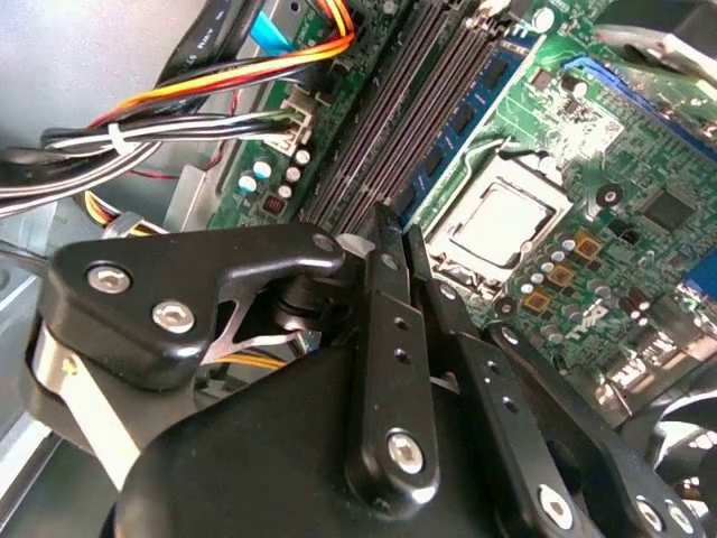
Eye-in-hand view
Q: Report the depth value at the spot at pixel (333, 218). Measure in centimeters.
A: 20.4cm
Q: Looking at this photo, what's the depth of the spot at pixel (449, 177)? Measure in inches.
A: 7.9in
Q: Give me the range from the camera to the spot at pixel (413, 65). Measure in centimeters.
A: 16.9cm
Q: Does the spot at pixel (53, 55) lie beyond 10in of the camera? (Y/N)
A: N
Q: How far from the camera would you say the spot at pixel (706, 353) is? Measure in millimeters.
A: 201mm
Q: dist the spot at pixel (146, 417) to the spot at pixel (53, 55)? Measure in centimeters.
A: 19.1cm
